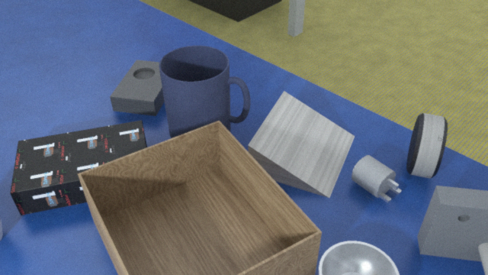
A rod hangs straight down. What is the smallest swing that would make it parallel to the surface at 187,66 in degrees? 0
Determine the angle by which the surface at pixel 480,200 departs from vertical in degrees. 90
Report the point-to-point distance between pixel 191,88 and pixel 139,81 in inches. 7.6
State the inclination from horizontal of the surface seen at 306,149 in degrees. 24
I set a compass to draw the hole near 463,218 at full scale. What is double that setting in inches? 0.5
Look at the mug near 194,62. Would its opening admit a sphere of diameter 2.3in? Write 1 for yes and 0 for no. 1
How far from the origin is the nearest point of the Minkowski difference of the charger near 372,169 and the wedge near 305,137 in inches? 0.8
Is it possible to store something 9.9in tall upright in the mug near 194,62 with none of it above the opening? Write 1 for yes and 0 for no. 0
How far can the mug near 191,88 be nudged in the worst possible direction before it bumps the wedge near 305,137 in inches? 1.2
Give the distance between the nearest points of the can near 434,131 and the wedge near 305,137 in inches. 3.2
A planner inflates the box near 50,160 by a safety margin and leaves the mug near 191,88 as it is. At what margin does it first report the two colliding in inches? 1.5
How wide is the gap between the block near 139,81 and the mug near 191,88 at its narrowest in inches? 1.3
